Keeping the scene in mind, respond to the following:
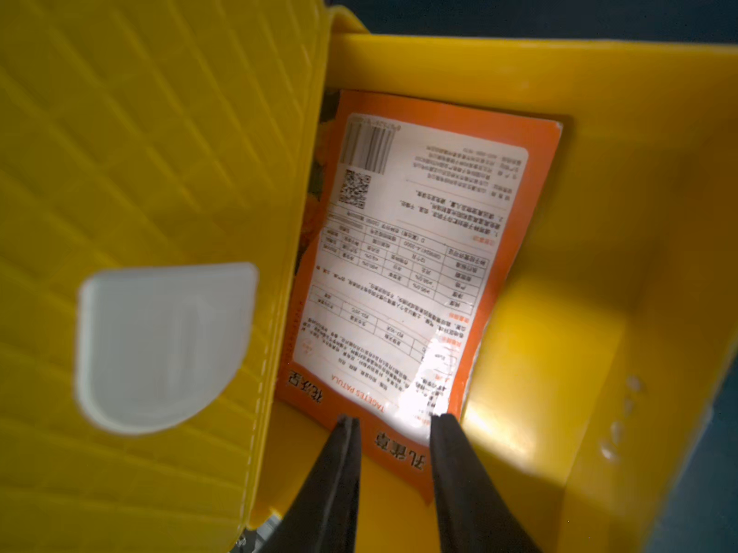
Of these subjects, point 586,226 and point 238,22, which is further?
point 586,226

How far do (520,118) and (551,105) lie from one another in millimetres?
11

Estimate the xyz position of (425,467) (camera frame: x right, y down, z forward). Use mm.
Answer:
(28, 86, 152)

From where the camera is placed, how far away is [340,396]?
0.558 ft

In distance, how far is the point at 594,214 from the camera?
0.119 meters

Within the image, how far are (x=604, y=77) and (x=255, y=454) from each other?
0.533 ft

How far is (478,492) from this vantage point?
0.222 feet

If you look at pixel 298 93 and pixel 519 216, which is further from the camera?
pixel 519 216

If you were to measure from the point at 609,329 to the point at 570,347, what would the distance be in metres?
0.016

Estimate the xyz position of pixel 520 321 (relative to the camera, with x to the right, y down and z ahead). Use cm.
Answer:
(6.9, 1.9, 13.6)

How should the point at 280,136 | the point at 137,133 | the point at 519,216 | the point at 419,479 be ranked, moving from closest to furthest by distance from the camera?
the point at 137,133 → the point at 280,136 → the point at 519,216 → the point at 419,479

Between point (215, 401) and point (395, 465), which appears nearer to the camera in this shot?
point (215, 401)

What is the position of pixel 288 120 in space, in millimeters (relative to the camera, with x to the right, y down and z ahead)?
(-24, -44, 93)

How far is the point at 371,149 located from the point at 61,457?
0.449ft

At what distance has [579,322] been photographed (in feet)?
0.412

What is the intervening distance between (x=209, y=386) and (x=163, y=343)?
18 millimetres

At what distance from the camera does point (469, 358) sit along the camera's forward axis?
136 mm

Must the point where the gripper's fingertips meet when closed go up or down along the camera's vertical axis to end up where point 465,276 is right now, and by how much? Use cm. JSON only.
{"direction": "up", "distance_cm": 4.8}

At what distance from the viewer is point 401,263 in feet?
0.480

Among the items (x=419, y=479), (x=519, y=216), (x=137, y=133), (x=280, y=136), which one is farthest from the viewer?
(x=419, y=479)

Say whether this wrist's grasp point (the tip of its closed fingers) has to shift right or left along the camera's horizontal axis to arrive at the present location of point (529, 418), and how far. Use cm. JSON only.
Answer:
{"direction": "right", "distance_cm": 6.2}

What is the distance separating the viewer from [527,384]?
0.138 meters

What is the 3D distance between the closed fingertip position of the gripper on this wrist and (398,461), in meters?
0.074

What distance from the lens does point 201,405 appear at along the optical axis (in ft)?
0.280

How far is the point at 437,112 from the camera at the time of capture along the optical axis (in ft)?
0.423

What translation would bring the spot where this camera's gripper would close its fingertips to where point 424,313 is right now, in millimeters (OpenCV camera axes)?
(15, -32, 47)

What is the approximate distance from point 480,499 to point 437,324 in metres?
0.078
